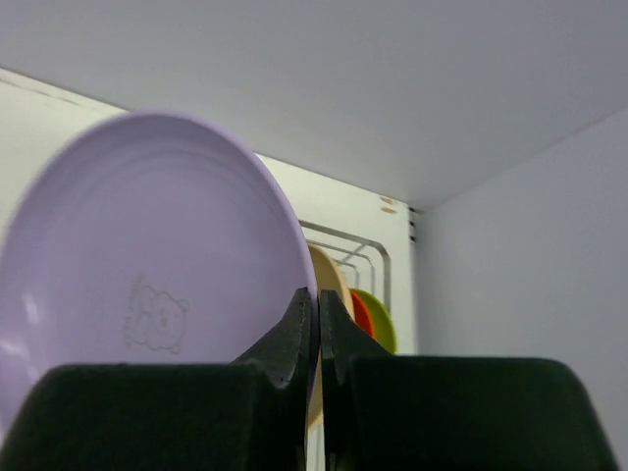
Q: How far away from the viewer does the lavender plate at pixel 147,293 sit?
A) 19.1 centimetres B) 36.8 centimetres
A: A) 19.1 centimetres
Q: Would you say the point at 338,220 sits under 34 centimetres away from the camera?
A) Yes B) No
A: B) No
Q: camera to the point at 498,164 distance pls
A) 16.7 centimetres B) 57.9 centimetres C) 9.0 centimetres D) 31.1 centimetres
A: B) 57.9 centimetres
Q: Can you see whether the point at 404,278 or the point at 581,124 is farther from the camera?
A) the point at 581,124 B) the point at 404,278
A: B) the point at 404,278
Q: Range to the point at 74,378?
A) 4.9 centimetres B) 3.4 centimetres
A: B) 3.4 centimetres
Q: Tell me how much more distant the point at 124,99 is than the point at 369,326.
A) 7.0 centimetres B) 3.3 centimetres
A: A) 7.0 centimetres
Q: Work out how far the point at 404,278 is from the lavender plate at pixel 147,293.
A) 365.4 centimetres B) 188.1 centimetres C) 96.8 centimetres D) 49.8 centimetres
A: D) 49.8 centimetres
